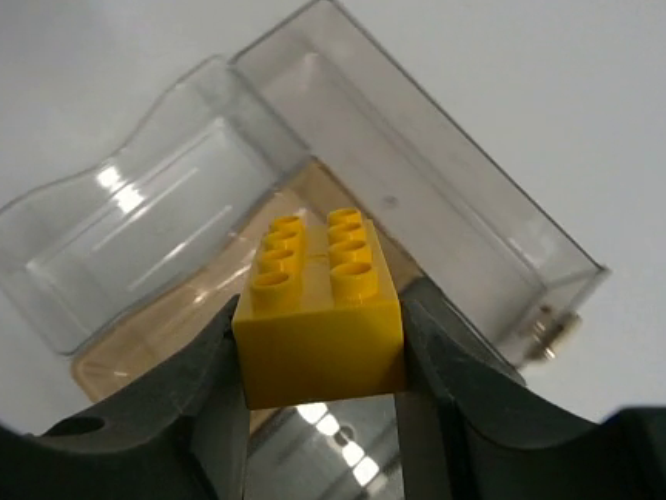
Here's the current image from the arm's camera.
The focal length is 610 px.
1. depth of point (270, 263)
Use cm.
13.2 centimetres
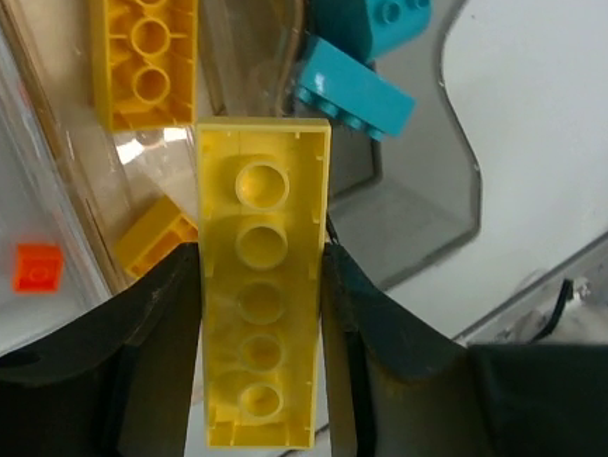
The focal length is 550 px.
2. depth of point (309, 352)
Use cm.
14.7 centimetres
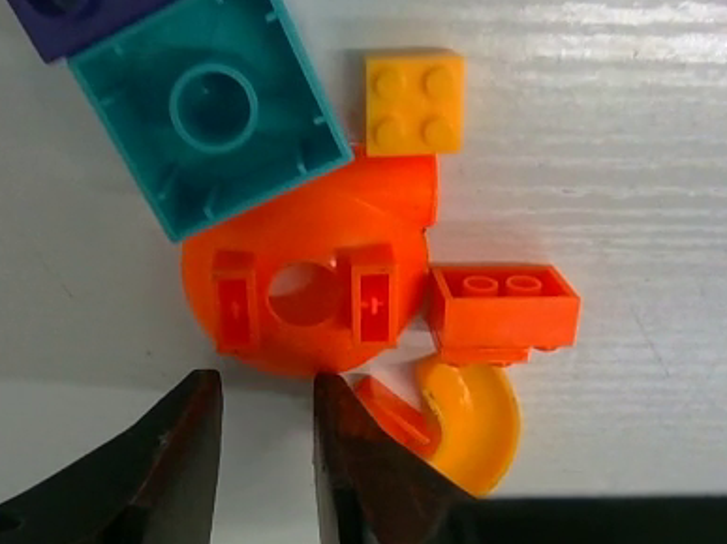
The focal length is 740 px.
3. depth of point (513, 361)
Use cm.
13.7 centimetres
